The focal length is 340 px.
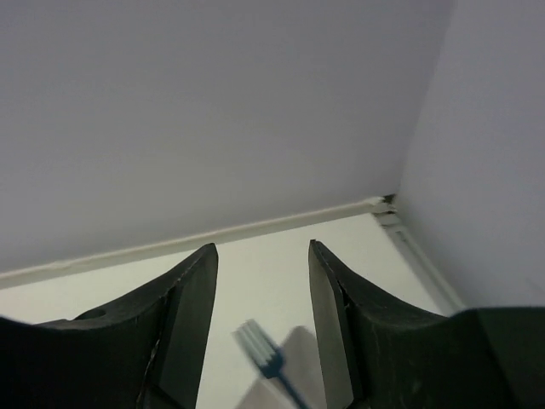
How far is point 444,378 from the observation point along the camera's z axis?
38mm

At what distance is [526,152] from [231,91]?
32.8 cm

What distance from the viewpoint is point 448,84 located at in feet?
1.416

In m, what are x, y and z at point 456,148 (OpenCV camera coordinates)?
(0.239, -0.077, 0.440)

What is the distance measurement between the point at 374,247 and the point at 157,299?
1.500 feet

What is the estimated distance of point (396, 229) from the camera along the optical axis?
0.553 meters

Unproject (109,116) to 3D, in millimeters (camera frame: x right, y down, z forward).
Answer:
(-190, -104, 385)

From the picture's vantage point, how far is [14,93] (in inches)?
13.55

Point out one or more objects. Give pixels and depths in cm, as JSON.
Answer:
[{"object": "blurred teal fork", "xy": [266, 359], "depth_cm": 25.3}]

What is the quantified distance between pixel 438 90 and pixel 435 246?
0.227m

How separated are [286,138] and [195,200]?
16.1 centimetres

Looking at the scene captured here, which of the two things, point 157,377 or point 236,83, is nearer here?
point 157,377

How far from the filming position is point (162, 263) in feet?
1.593

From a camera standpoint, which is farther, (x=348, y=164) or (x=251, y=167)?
(x=348, y=164)

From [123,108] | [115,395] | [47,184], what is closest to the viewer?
[115,395]

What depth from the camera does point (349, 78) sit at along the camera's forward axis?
1.411ft

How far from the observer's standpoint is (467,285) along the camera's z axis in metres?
0.455

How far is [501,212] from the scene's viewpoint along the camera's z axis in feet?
1.276
